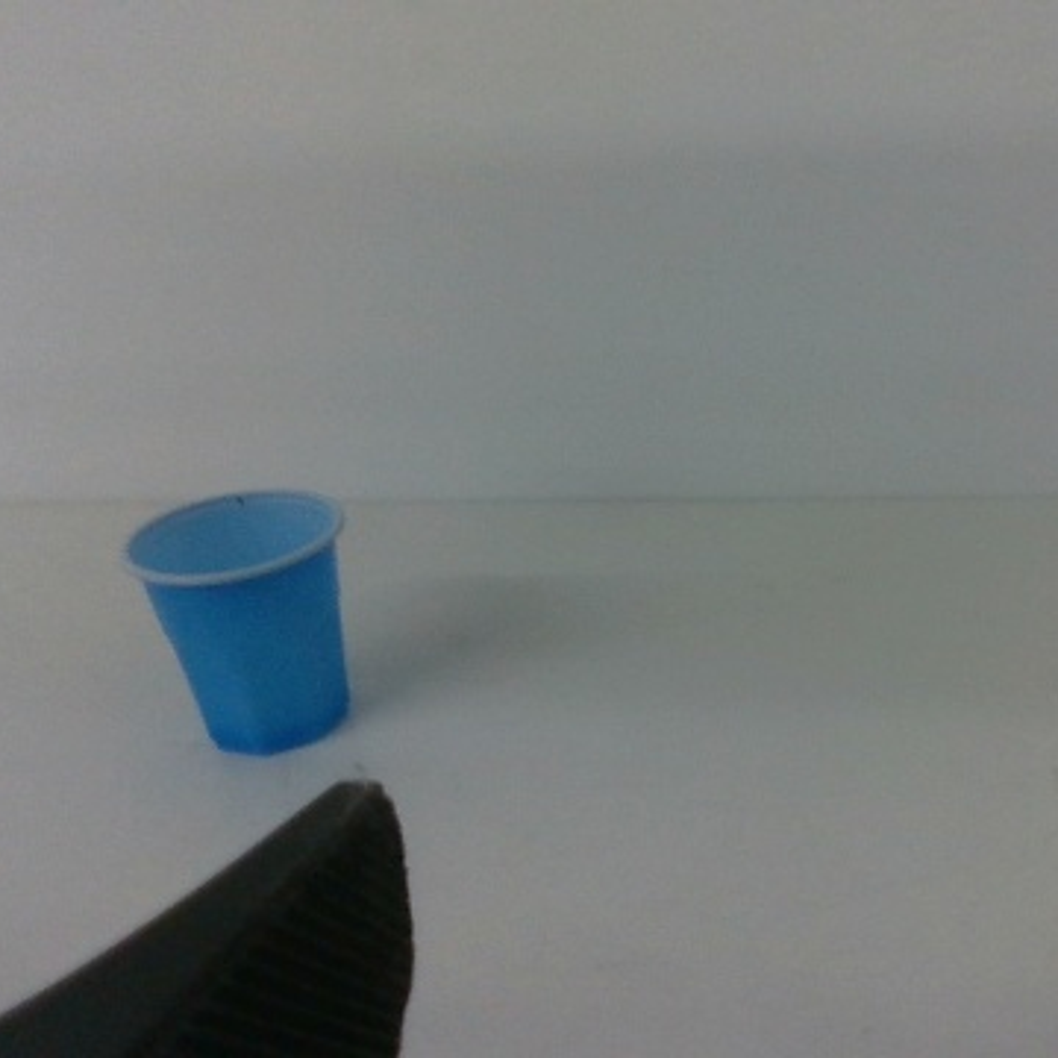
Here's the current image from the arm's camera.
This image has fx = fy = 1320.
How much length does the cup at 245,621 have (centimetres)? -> around 9.5 centimetres
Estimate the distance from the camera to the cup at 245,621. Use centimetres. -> around 44.3 centimetres
